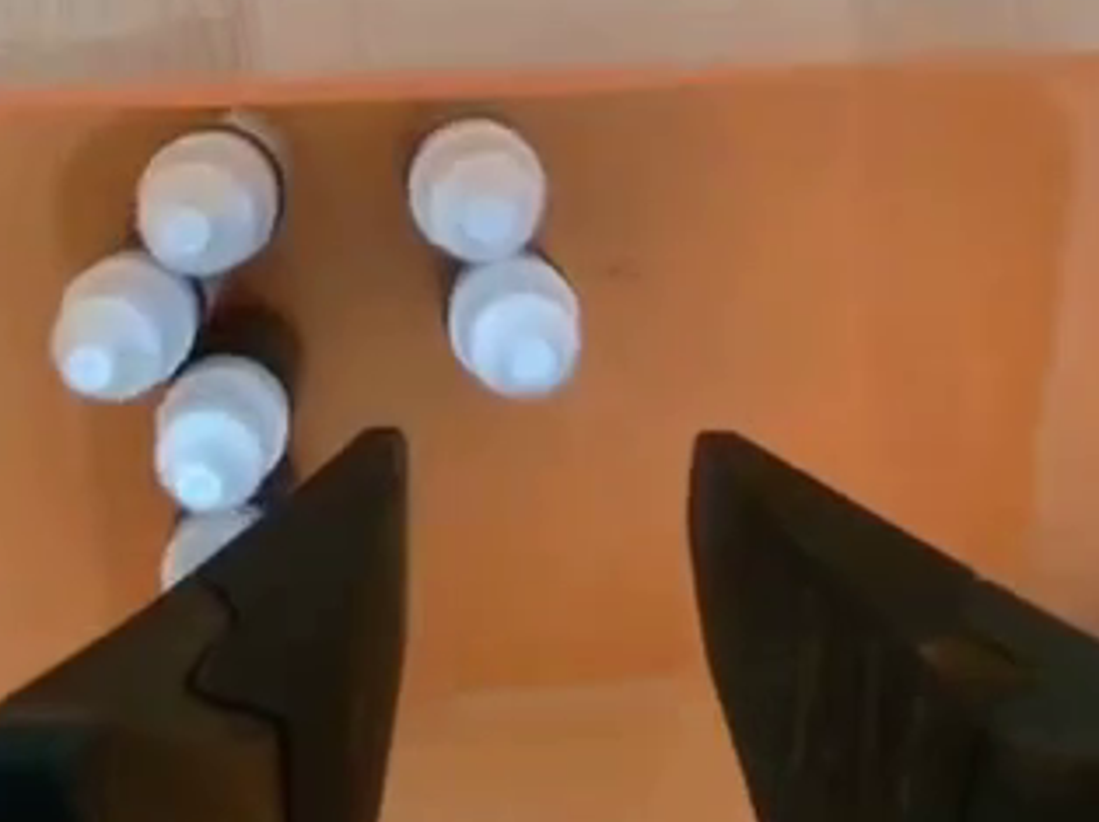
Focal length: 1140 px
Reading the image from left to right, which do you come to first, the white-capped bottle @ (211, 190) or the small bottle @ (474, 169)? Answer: the white-capped bottle
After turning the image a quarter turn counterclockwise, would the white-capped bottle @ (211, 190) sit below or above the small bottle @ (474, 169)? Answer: below
